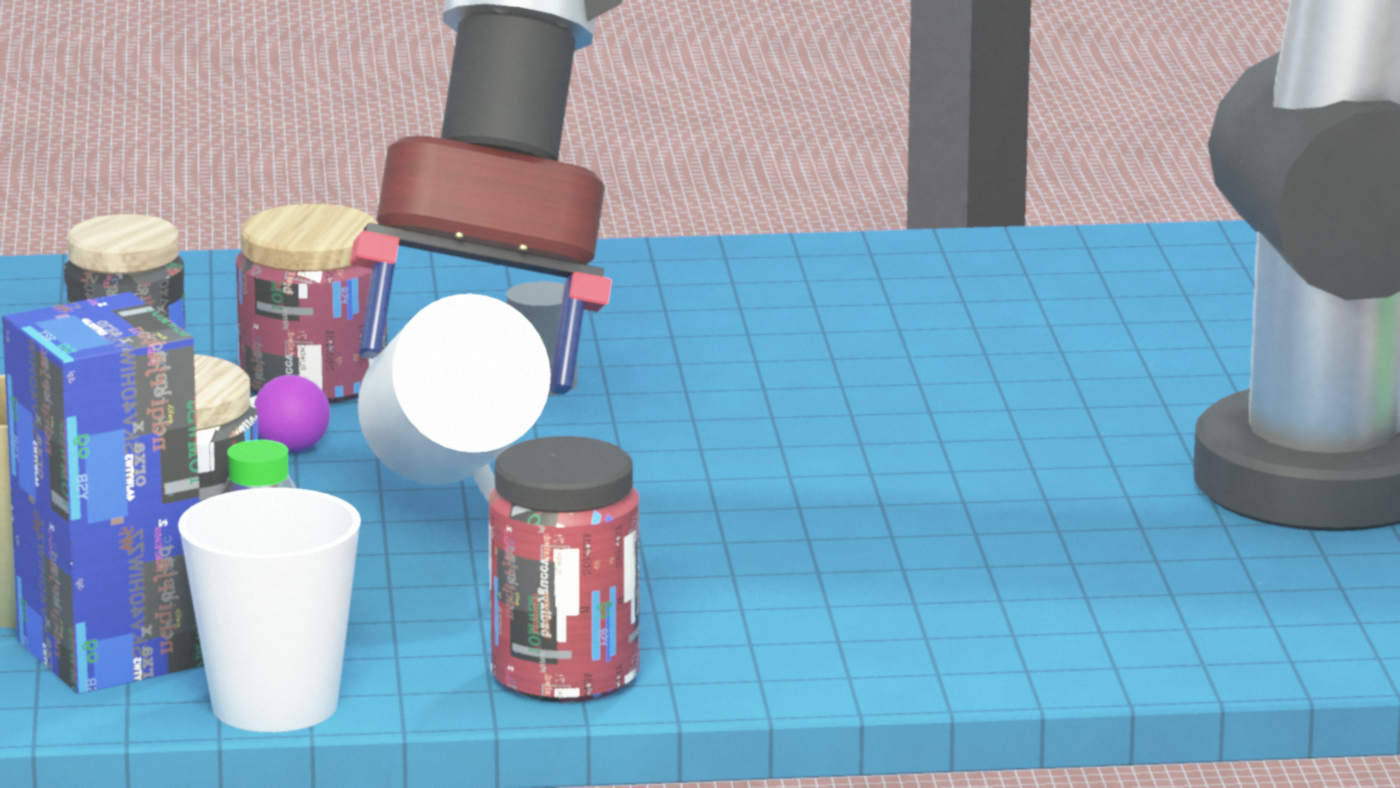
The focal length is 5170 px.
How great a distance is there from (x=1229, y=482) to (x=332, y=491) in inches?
19.00

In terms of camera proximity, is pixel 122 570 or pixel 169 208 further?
pixel 169 208

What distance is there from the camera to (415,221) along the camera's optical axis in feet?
8.71

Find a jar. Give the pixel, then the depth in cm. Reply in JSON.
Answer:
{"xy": [564, 569], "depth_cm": 250.4}

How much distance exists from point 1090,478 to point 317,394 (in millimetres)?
425

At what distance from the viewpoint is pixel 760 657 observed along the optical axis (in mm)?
2588

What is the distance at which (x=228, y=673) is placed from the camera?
8.185ft

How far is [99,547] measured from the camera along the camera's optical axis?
8.278ft

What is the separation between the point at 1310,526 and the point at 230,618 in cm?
61.0

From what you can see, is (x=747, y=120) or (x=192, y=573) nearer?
(x=192, y=573)

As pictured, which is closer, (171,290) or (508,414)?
(508,414)

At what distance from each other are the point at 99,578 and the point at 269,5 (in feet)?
10.67

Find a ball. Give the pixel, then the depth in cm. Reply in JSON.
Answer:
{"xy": [292, 412], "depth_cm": 281.9}

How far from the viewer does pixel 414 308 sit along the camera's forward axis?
10.040ft

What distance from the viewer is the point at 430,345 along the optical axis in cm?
261.4

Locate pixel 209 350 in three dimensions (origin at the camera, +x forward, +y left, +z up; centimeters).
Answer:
(299.3, 28.4, 2.5)

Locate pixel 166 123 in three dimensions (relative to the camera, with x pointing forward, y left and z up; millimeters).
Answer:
(5341, 552, 280)

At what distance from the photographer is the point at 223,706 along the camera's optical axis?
2508 millimetres

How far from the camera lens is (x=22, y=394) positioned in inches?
99.78
